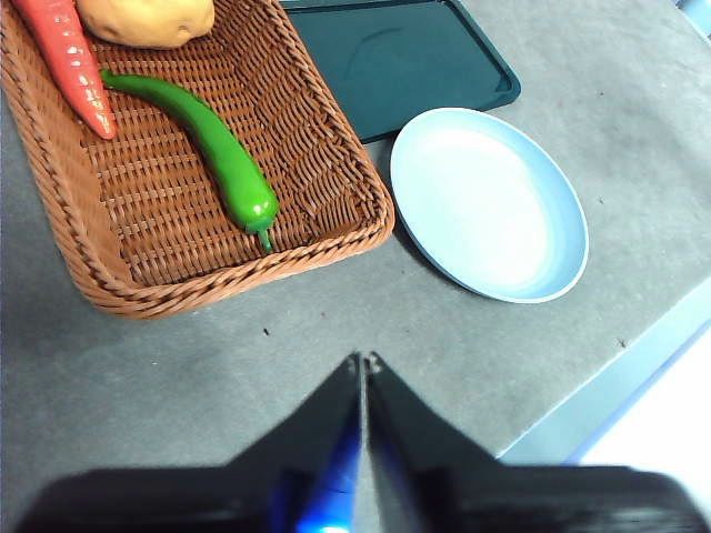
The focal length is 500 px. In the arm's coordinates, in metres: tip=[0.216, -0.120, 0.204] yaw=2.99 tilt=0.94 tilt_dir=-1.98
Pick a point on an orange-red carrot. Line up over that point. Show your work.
Orange-red carrot: at (70, 57)
Spot straight below the gripper: (250, 480)
Error right in the image ≈ -0.148 m
Error up in the image ≈ 0.236 m
Image right, in the arm's axes = (cos(yaw), sin(yaw)) = (cos(2.99), sin(2.99)) = (-0.989, 0.151)
Image up, in the arm's axes = (-sin(yaw), cos(yaw)) = (-0.151, -0.989)
Move = error right × image right + error up × image up = -0.148 × (-0.989, 0.151) + 0.236 × (-0.151, -0.989) = (0.111, -0.256) m
Target = tip + move = (0.216, -0.120) + (0.111, -0.256) = (0.327, -0.376) m
Length of the move = √(0.111² + (-0.256)²) = 0.279 m
Lined up before the move (within 0.02 m)? 0.279 ≥ 0.02, so no
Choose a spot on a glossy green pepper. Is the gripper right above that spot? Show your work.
Glossy green pepper: at (211, 144)
Spot straight below the gripper: (250, 480)
Error right in the image ≈ -0.055 m
Error up in the image ≈ 0.197 m
Image right, in the arm's axes = (cos(yaw), sin(yaw)) = (cos(2.99), sin(2.99)) = (-0.989, 0.151)
Image up, in the arm's axes = (-sin(yaw), cos(yaw)) = (-0.151, -0.989)
Move = error right × image right + error up × image up = -0.055 × (-0.989, 0.151) + 0.197 × (-0.151, -0.989) = (0.025, -0.203) m
Target = tip + move = (0.216, -0.120) + (0.025, -0.203) = (0.241, -0.323) m
Length of the move = √(0.025² + (-0.203)²) = 0.205 m
Lined up (within 0.02 m)? 0.205 ≥ 0.02, so no
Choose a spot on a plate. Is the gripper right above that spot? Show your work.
Plate: at (556, 279)
Spot straight below the gripper: (250, 480)
Error right in the image ≈ 0.241 m
Error up in the image ≈ 0.170 m
Image right, in the arm's axes = (cos(yaw), sin(yaw)) = (cos(2.99), sin(2.99)) = (-0.989, 0.151)
Image up, in the arm's axes = (-sin(yaw), cos(yaw)) = (-0.151, -0.989)
Move = error right × image right + error up × image up = 0.241 × (-0.989, 0.151) + 0.170 × (-0.151, -0.989) = (-0.264, -0.132) m
Target = tip + move = (0.216, -0.120) + (-0.264, -0.132) = (-0.048, -0.252) m
Length of the move = √((-0.264)² + (-0.132)²) = 0.295 m
Lined up (within 0.02 m)? 0.295 ≥ 0.02, so no
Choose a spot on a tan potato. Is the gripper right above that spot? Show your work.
Tan potato: at (150, 17)
Spot straight below the gripper: (250, 480)
Error right in the image ≈ -0.111 m
Error up in the image ≈ 0.288 m
Image right, in the arm's axes = (cos(yaw), sin(yaw)) = (cos(2.99), sin(2.99)) = (-0.989, 0.151)
Image up, in the arm's axes = (-sin(yaw), cos(yaw)) = (-0.151, -0.989)
Move = error right × image right + error up × image up = -0.111 × (-0.989, 0.151) + 0.288 × (-0.151, -0.989) = (0.066, -0.302) m
Target = tip + move = (0.216, -0.120) + (0.066, -0.302) = (0.282, -0.422) m
Length of the move = √(0.066² + (-0.302)²) = 0.309 m
Lined up (within 0.02 m)? 0.309 ≥ 0.02, so no
